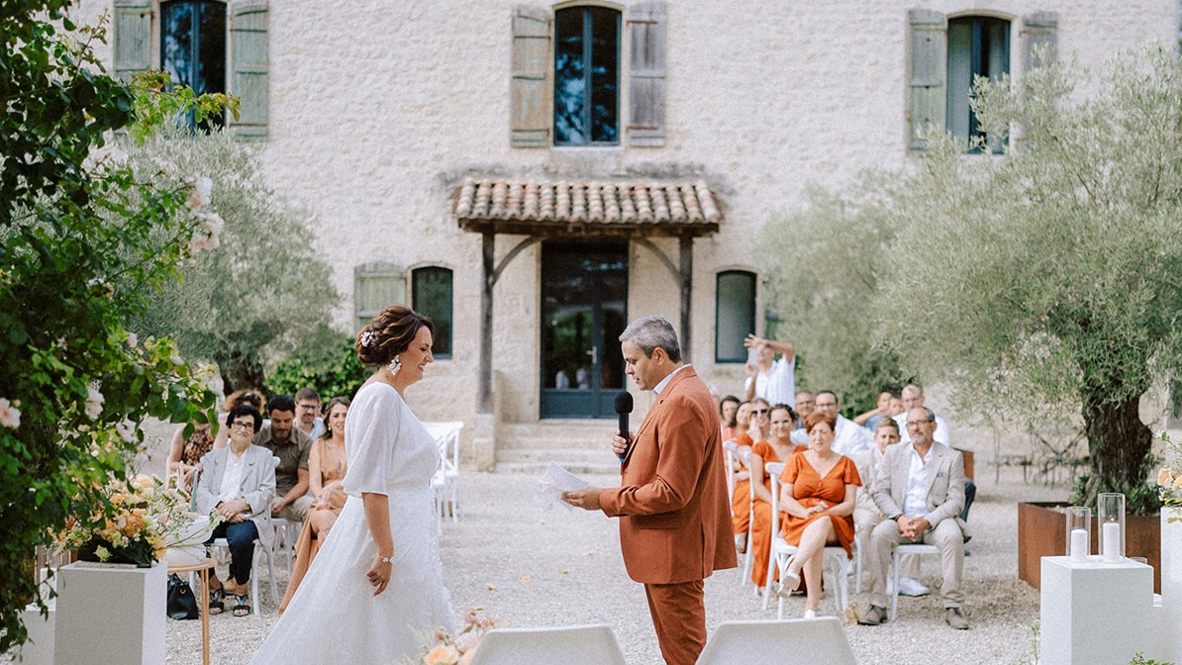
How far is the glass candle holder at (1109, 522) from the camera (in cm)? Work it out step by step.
Edge pixels: (1111, 492), (1111, 560)
Actual size ≈ 24.8 cm
Size in pixels = 560 - 492 = 68 px
Focal length ≈ 1260 px
Distance = focal length · actual size / size in pixels = 1260 · 24.8 / 68 = 459.5 cm
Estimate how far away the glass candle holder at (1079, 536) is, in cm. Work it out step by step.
Edge pixels: (1078, 506), (1078, 560)
Actual size ≈ 19.9 cm
Size in pixels = 560 - 506 = 54 px
Distance = focal length · actual size / size in pixels = 1260 · 19.9 / 54 = 464.3 cm
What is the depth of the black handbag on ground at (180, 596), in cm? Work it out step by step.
Edge pixels: (176, 573), (177, 620)
Actual size ≈ 26.7 cm
Size in pixels = √((177 - 176)² + (620 - 573)²) = 47 px
Distance = focal length · actual size / size in pixels = 1260 · 26.7 / 47 = 715.8 cm
